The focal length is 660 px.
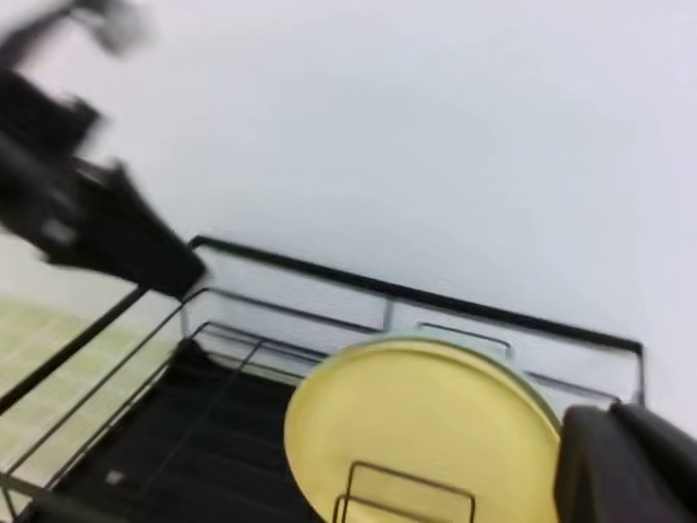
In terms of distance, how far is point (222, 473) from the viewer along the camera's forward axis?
21.33 inches

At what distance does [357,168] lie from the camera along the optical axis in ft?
1.80

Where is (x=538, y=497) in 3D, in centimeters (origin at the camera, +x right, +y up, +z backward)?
(13.2, -14.2, -43.9)

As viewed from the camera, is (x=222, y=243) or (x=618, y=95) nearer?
(x=618, y=95)

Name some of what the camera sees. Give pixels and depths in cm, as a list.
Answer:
- yellow plate (426, 430): 45.2 cm

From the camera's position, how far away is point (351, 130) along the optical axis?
0.53 metres

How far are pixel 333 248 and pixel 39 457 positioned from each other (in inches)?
12.15

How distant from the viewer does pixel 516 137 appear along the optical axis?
0.49 m

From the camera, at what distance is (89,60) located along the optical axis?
1.911ft

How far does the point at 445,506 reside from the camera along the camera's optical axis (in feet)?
1.53

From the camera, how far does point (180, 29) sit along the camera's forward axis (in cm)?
53.8

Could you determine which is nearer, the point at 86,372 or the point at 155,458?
the point at 155,458

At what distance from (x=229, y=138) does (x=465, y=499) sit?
0.35 metres

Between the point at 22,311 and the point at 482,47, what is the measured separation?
0.58m

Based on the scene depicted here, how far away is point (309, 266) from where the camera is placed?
0.61 meters

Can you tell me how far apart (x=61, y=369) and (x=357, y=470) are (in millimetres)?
360

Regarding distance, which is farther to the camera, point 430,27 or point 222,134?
point 222,134

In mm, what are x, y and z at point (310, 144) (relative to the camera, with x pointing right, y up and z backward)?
(-22, 114, -553)
